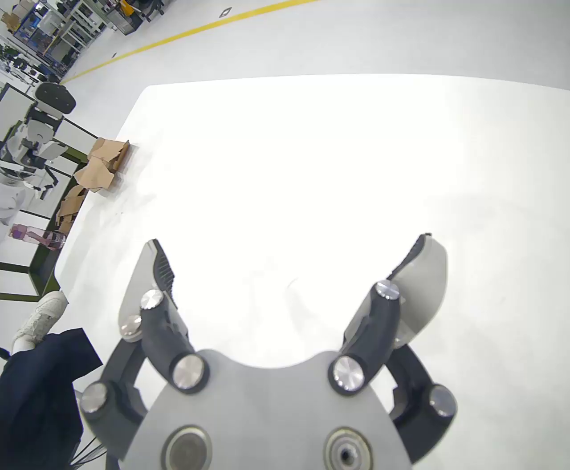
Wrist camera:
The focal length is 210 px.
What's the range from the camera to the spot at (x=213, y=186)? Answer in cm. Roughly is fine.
36
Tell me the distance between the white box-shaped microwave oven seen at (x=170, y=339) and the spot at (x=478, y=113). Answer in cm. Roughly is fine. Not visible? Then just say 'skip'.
skip
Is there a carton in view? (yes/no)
yes
